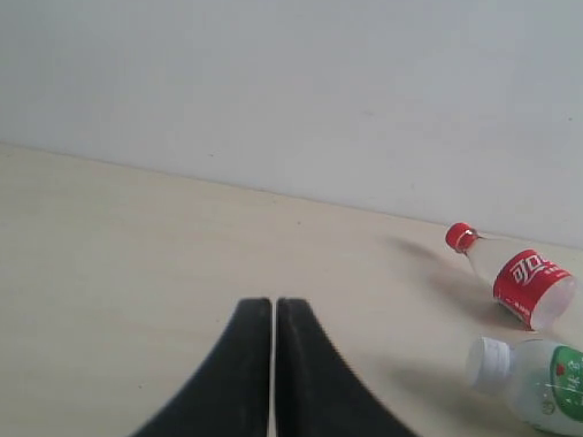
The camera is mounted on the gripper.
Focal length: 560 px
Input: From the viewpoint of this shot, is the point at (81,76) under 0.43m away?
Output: nope
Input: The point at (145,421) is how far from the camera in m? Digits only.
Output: 0.363
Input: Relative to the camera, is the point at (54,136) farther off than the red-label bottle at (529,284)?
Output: yep
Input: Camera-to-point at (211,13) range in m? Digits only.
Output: 0.591
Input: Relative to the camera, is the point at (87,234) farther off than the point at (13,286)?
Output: yep
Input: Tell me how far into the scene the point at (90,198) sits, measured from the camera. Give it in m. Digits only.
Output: 0.597
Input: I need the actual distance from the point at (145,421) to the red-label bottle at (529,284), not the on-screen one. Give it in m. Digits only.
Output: 0.366
